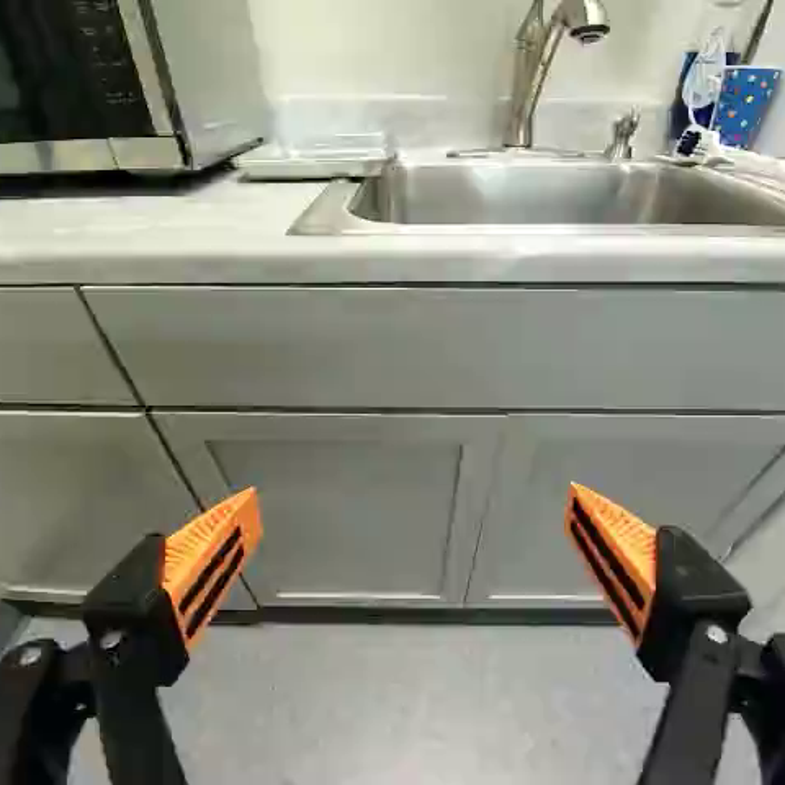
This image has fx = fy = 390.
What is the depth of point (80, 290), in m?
0.388
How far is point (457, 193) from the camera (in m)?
0.745
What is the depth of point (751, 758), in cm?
68.7
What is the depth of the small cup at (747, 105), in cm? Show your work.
True size ≈ 7.9 cm
Opposite edges: (720, 99), (767, 110)
Size in the image = √((767 - 720)² + (110 - 99)²) = 48 px
Distance from the camera = focal length · true size / size in the image = 390 · 7.9 / 48 = 64.2 cm
